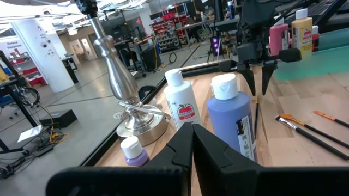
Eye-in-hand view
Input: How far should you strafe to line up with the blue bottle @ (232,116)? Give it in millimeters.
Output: right by 55 millimeters
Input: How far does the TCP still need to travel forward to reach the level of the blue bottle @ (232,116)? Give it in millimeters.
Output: 91 millimeters
